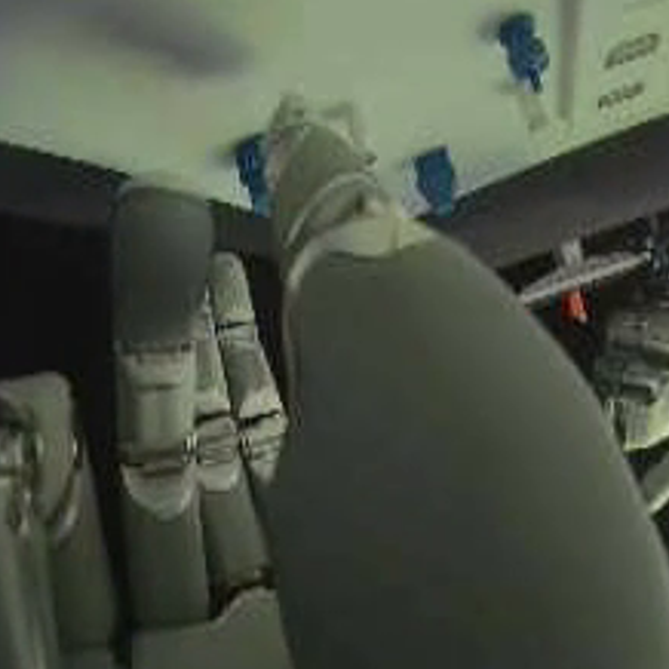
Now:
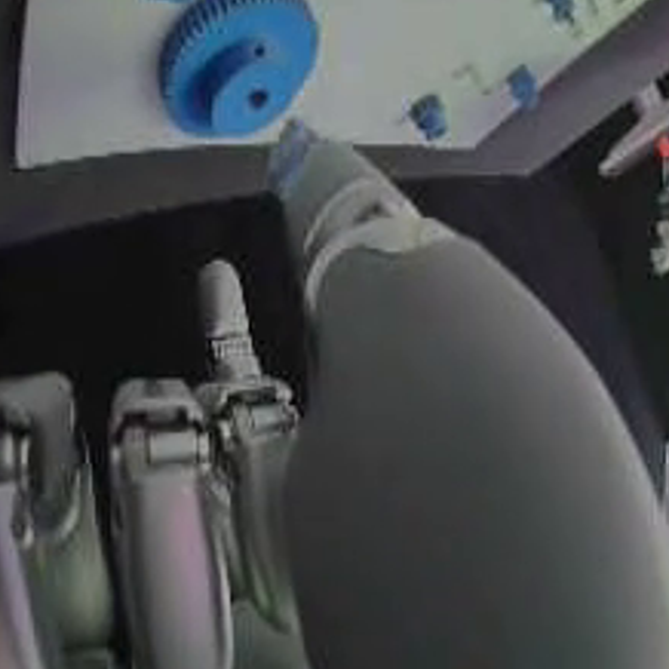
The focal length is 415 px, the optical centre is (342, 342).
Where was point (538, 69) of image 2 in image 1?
[464, 161]
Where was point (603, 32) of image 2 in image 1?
[566, 146]
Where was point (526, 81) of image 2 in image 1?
[442, 173]
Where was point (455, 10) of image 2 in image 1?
out of view
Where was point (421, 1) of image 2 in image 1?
out of view
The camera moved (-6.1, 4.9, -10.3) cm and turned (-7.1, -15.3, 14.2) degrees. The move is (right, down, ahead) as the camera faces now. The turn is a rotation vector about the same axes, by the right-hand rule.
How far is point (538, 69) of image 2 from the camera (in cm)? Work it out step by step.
Same point in image 1: (464, 161)
Lens distortion: too large to triangulate
Depth by eye ≈ 29.5 cm
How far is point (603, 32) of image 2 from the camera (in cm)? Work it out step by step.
Same point in image 1: (566, 146)
Lens distortion: too large to triangulate
Depth by eye ≈ 27.8 cm
